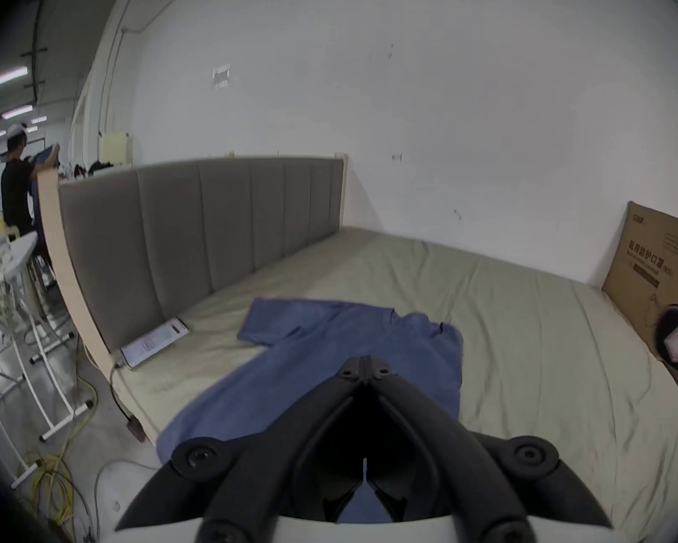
measured depth of the spot at (x=428, y=89):
84.6 centimetres
measured depth of the spot at (x=349, y=87):
99.2 centimetres
measured depth of the spot at (x=443, y=304):
61.7 centimetres
